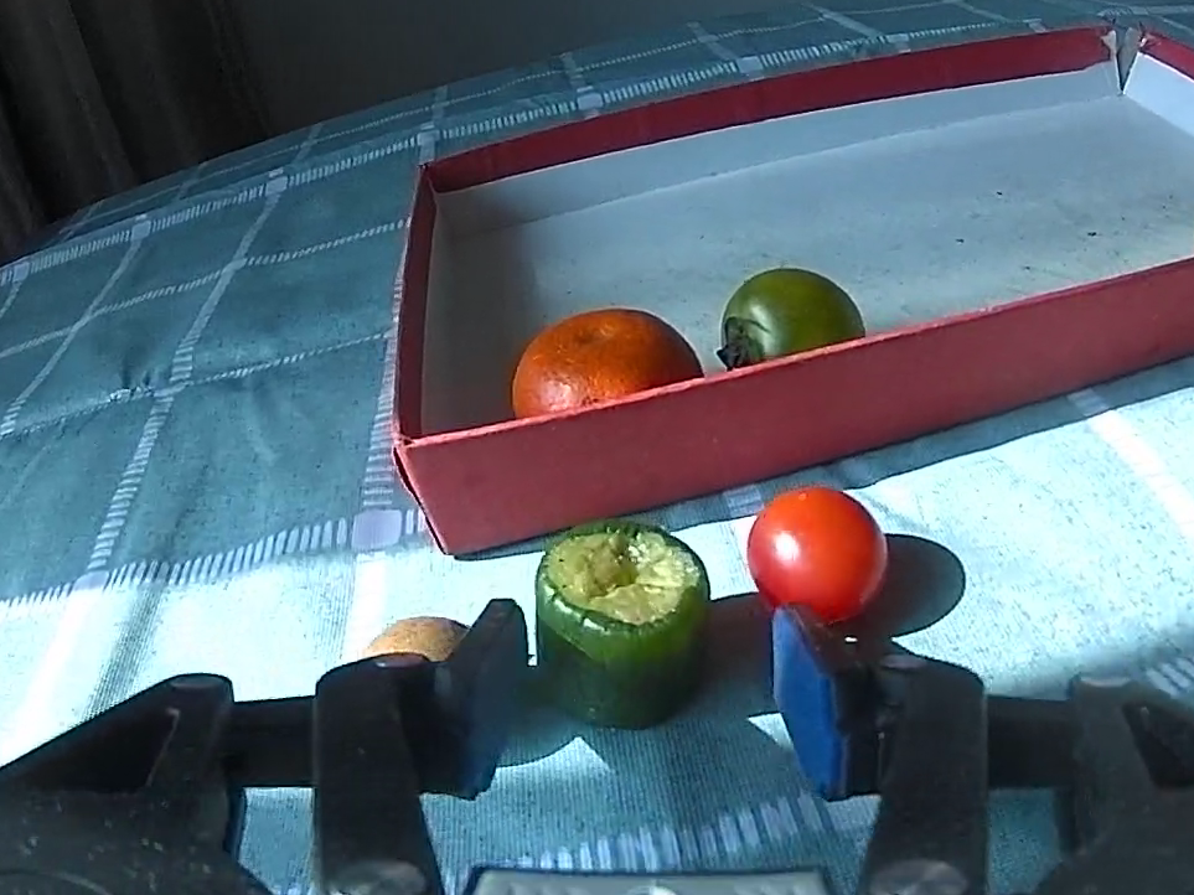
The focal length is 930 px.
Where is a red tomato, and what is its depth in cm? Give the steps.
Pixel: (815, 551)
Edges: (750, 533), (886, 571)
Apparent size = √((886 − 750)² + (571 − 533)²) = 141 px
Real size ≈ 2.7 cm
Distance = focal length × real size / apparent size = 930 × 2.7 / 141 = 17.8 cm
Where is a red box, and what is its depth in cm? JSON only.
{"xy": [1001, 198], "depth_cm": 31.1}
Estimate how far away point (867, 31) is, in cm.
54.1
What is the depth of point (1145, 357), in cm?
21.5
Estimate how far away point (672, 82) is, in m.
0.49
